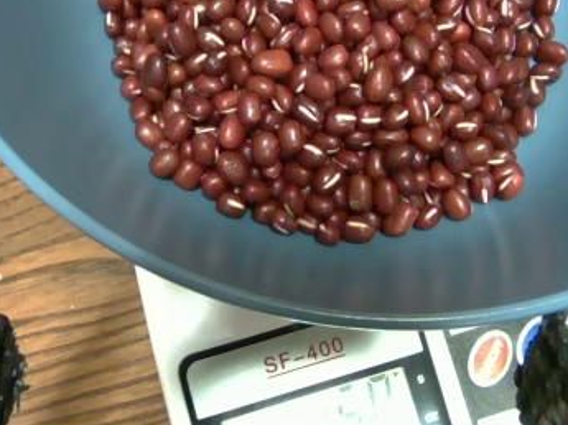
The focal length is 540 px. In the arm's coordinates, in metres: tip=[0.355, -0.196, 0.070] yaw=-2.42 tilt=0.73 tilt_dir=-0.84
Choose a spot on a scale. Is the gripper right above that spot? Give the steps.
Scale: pixel (285, 386)
Spot straight below the gripper: (279, 334)
Gap right in the image ~ 0.002 m
Gap up in the image ~ -0.014 m
Image right, in the arm's axes = (cos(yaw), sin(yaw)) = (cos(-2.42), sin(-2.42)) = (-0.751, -0.661)
Image up, in the arm's axes = (-sin(yaw), cos(yaw)) = (0.661, -0.751)
Move = gap right * image right + gap up * image up = 0.002 * (-0.751, -0.661) + (-0.014) * (0.661, -0.751) = (-0.011, 0.009) m
Target = tip + move = (0.355, -0.196) + (-0.011, 0.009) = (0.344, -0.187) m
Length of the move = sqrt((-0.011)**2 + 0.009**2) = 0.014 m
Lined up (within 0.02 m)? 0.014 < 0.02, so yes
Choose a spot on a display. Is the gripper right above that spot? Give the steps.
Display: pixel (358, 417)
Spot straight below the gripper: (279, 334)
Gap right in the image ~ 0.022 m
Gap up in the image ~ -0.022 m
Image right, in the arm's axes = (cos(yaw), sin(yaw)) = (cos(-2.42), sin(-2.42)) = (-0.751, -0.661)
Image up, in the arm's axes = (-sin(yaw), cos(yaw)) = (0.661, -0.751)
Move = gap right * image right + gap up * image up = 0.022 * (-0.751, -0.661) + (-0.022) * (0.661, -0.751) = (-0.031, 0.002) m
Target = tip + move = (0.355, -0.196) + (-0.031, 0.002) = (0.324, -0.194) m
Length of the move = sqrt((-0.031)**2 + 0.002**2) = 0.031 m
Lined up (within 0.02 m)? 0.031 >= 0.02, so no
